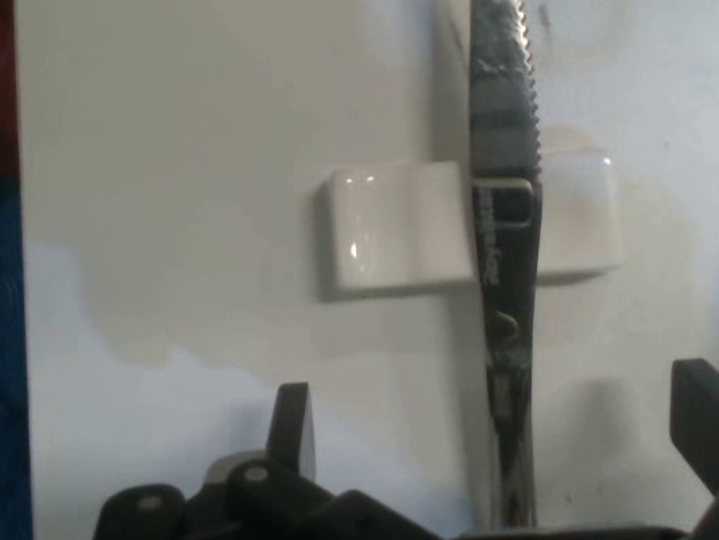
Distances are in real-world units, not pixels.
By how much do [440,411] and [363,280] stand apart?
0.04m

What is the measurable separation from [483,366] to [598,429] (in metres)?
0.03

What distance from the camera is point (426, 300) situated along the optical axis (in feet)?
0.73

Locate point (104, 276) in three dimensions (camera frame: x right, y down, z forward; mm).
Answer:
(-71, 2, 226)

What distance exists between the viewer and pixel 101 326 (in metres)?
0.23

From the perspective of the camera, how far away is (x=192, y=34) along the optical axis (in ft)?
0.75

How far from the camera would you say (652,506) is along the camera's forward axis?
0.22 meters

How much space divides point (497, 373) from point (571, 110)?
7.4cm

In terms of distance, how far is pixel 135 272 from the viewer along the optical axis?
22.6cm

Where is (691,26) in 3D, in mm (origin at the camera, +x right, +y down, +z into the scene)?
(89, -66, 223)

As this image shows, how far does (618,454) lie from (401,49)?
124 millimetres

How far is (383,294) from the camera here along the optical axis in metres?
0.22

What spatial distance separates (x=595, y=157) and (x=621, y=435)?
0.243ft

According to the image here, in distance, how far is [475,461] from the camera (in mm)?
222

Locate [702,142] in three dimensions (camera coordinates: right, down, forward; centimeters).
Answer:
(9.1, -3.4, 22.2)

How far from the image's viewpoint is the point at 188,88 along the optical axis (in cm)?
22.7

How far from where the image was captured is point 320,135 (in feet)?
0.74

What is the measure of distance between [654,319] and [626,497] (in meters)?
0.05
